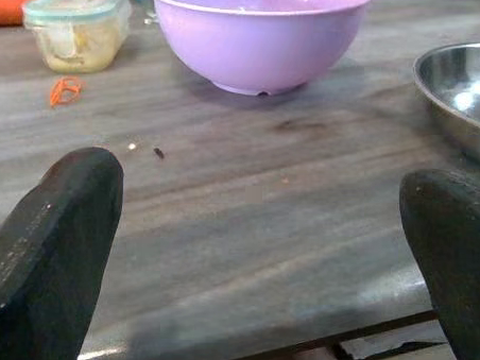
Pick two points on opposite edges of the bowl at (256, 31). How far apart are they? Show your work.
True span ≈ 11.7 cm
Opposite edges: (161, 31), (357, 31)
Span in pixels = 357 - 161 = 196 px
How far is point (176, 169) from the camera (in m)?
0.211
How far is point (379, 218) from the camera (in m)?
0.181
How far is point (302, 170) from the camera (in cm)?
21.0
